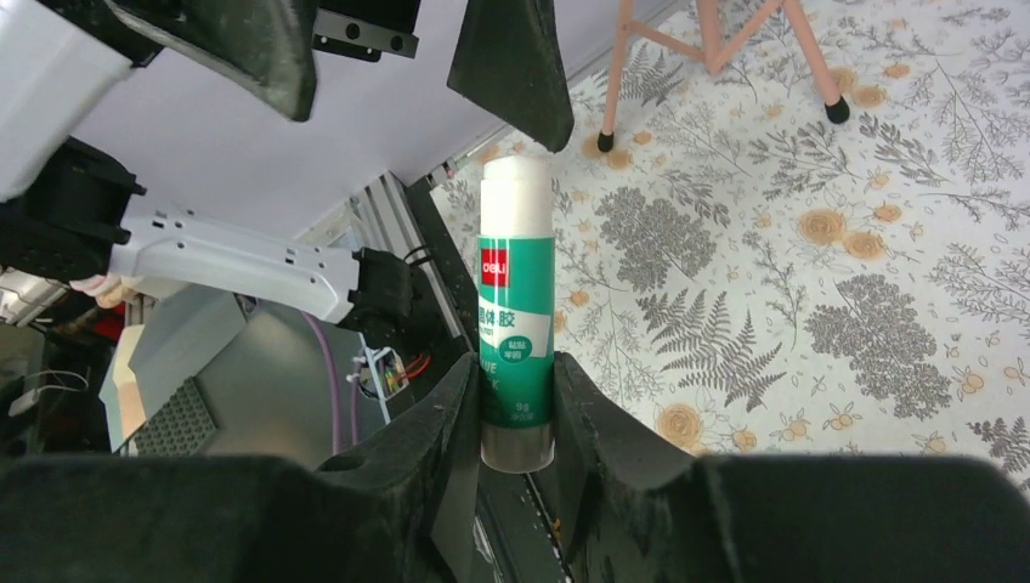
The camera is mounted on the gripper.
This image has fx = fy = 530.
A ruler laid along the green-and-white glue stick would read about 78 millimetres.
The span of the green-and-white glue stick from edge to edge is 18 millimetres.
